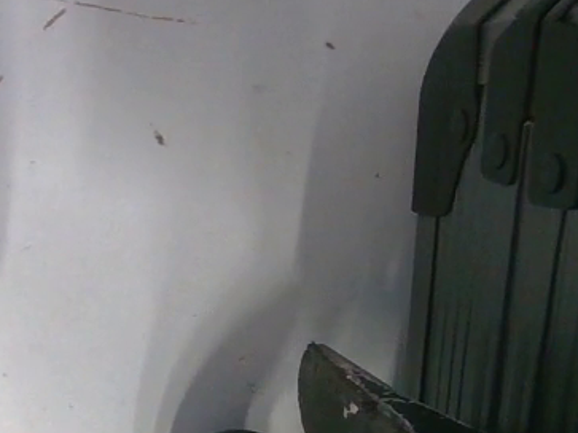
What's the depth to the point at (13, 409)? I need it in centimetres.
16.2 centimetres.
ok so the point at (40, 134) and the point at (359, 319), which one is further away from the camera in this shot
The point at (359, 319).
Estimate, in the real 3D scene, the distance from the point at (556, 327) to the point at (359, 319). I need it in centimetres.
7.0 centimetres.
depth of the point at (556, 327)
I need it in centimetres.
10.9 centimetres.
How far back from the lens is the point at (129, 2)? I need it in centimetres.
15.0 centimetres.
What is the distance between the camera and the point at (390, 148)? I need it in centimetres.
16.9 centimetres.
